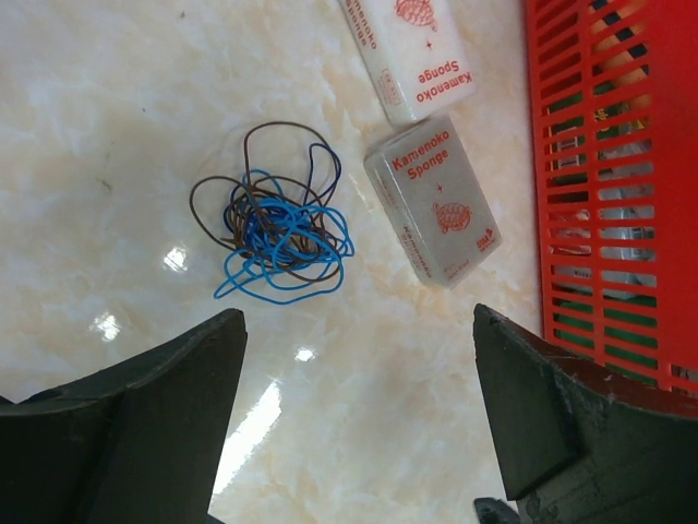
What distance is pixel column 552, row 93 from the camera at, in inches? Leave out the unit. 13.9
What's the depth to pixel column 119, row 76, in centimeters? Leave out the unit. 23.4
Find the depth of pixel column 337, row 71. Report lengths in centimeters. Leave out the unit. 29.3
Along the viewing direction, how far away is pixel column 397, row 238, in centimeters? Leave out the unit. 32.1
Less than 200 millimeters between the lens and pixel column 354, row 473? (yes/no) no
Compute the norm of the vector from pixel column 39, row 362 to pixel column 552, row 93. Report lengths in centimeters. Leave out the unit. 40.6
